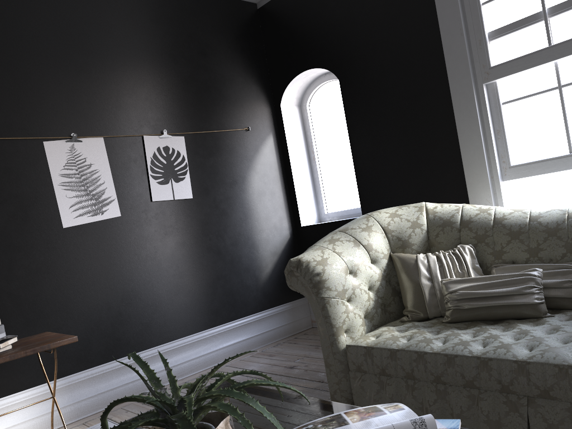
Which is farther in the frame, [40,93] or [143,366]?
[40,93]

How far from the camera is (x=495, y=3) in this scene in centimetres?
347

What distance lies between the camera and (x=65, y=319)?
3.65m

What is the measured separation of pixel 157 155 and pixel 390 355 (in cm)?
270

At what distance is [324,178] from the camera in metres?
5.41

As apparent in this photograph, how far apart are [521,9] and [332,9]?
1787 mm

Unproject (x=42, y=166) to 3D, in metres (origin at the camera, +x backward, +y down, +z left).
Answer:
(-3.66, -0.43, 1.80)

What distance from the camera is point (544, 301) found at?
2589 mm

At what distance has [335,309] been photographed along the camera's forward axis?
287 cm

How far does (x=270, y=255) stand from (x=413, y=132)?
1872mm

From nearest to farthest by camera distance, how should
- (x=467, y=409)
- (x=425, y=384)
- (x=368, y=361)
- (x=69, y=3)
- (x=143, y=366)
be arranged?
(x=143, y=366) → (x=467, y=409) → (x=425, y=384) → (x=368, y=361) → (x=69, y=3)

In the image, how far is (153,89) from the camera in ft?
14.3

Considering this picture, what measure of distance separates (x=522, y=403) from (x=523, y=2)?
264cm

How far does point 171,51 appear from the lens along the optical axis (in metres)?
4.53

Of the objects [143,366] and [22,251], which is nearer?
[143,366]

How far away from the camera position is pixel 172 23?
4573mm

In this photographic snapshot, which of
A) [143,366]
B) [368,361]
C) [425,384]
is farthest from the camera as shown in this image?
[368,361]

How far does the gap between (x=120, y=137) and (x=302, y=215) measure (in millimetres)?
2051

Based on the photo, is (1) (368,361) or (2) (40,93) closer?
(1) (368,361)

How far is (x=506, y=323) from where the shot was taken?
2.55 m

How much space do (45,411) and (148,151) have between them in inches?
84.3

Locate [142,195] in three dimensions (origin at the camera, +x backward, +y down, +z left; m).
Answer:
(-4.18, -0.25, 1.21)

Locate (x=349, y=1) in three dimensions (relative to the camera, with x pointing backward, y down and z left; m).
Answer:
(-4.46, -2.01, -0.57)
